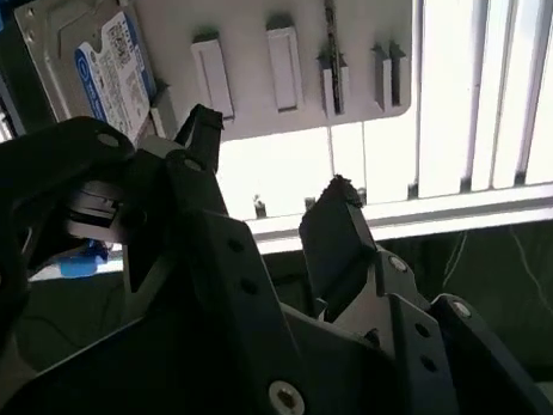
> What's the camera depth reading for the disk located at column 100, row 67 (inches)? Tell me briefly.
Roughly 8 inches from the viewpoint.
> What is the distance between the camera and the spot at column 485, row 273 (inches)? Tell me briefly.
About 60 inches.
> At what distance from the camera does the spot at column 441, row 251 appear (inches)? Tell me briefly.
Roughly 58 inches.
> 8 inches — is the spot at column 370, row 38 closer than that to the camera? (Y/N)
N
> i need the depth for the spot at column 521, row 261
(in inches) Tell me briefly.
Roughly 60 inches.
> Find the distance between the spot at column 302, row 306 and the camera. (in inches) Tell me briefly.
About 56 inches.
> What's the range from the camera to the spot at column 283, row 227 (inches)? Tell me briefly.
It's about 15 inches away.
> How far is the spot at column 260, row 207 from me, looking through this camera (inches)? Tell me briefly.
Close to 15 inches.
